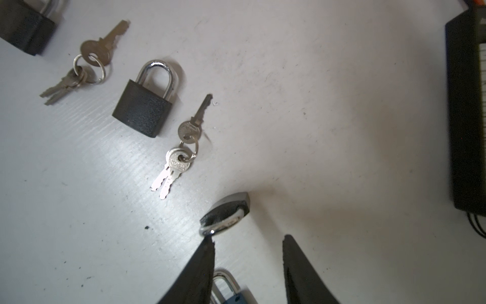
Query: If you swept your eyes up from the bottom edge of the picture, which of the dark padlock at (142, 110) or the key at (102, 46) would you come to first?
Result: the dark padlock
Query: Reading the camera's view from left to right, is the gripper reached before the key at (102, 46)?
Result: no
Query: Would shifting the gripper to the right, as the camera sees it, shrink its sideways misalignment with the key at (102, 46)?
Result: no
